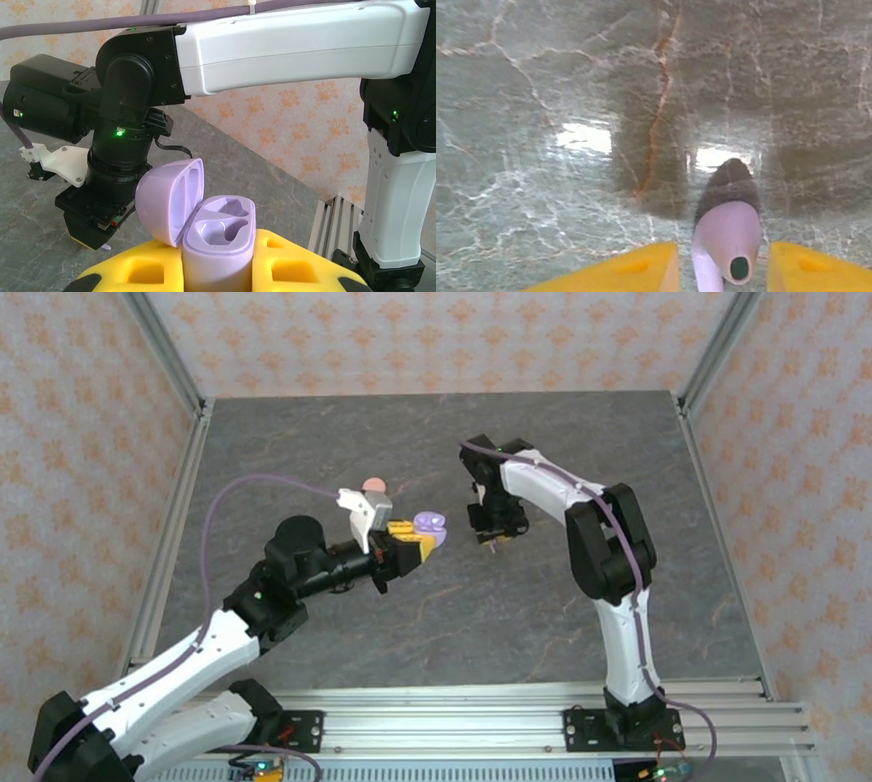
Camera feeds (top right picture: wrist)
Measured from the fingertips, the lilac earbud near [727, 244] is 0.005 metres away.
